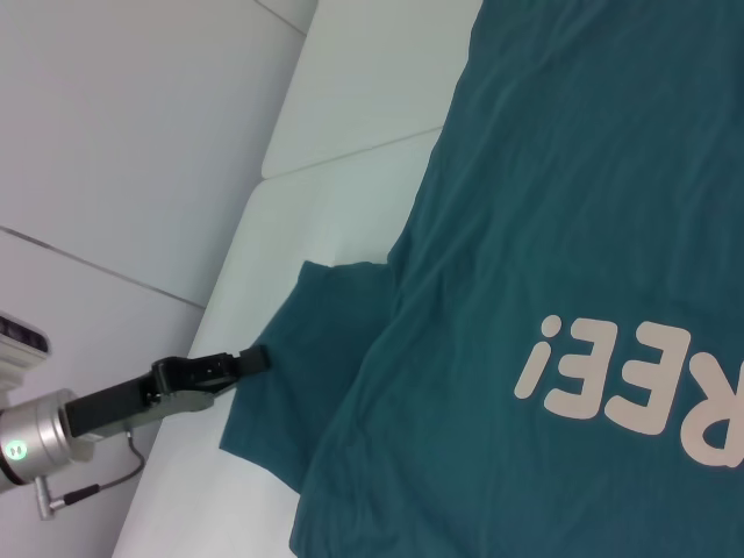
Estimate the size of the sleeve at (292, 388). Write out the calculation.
Actual size ≈ 17.7 cm
Endpoints: (254, 461), (358, 264)
Size in the image = √((358 - 254)² + (461 - 264)²) = 223 px
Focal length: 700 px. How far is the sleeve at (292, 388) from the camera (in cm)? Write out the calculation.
Distance = focal length × actual size / size in the image = 700 × 17.7 / 223 = 55.6 cm
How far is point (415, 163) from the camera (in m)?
0.59
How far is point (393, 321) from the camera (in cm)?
51.6
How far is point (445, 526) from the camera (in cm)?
40.9
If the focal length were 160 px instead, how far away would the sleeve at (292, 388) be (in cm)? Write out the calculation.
Distance = focal length × actual size / size in the image = 160 × 17.7 / 223 = 12.7 cm
